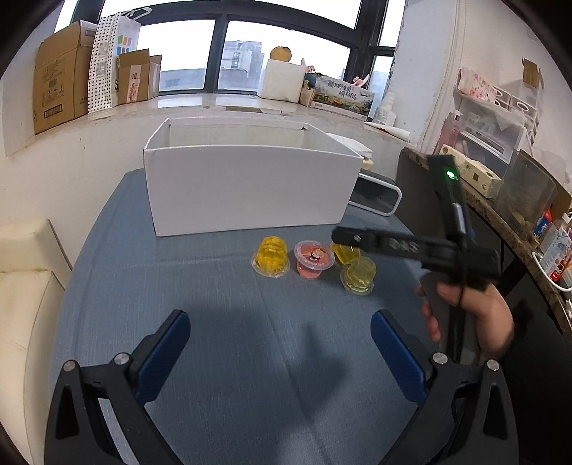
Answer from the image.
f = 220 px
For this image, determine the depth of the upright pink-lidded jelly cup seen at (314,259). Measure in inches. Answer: 9 in.
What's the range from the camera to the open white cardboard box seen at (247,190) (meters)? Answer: 0.26 m.
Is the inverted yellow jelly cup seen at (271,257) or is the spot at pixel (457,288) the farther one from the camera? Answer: The inverted yellow jelly cup seen at (271,257).
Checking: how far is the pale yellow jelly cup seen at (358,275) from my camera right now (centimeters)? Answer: 25 cm.
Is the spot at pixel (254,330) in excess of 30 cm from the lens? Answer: No.
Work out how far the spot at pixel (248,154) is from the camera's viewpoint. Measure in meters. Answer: 0.23 m.
